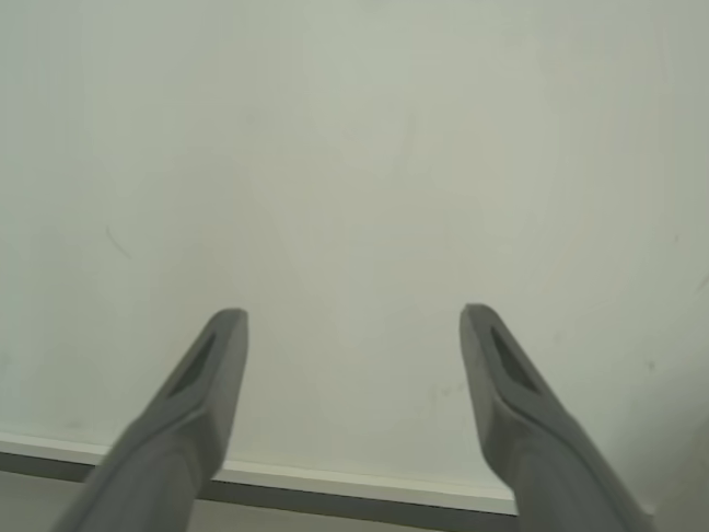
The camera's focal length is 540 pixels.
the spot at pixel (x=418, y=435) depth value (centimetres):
57
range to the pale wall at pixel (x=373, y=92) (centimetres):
46
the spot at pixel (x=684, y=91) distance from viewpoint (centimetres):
40
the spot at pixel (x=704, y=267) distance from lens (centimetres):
44
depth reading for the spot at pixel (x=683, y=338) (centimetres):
47
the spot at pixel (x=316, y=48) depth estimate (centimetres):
45
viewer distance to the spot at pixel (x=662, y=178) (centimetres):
43
